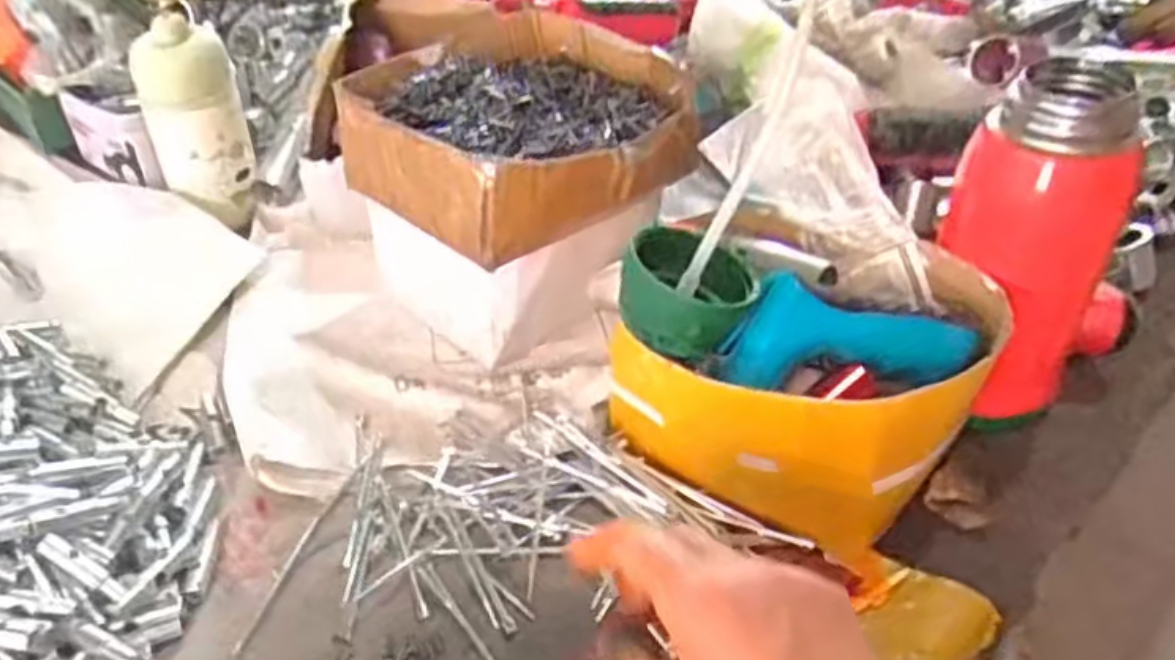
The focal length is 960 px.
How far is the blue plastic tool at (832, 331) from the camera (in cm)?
47.6
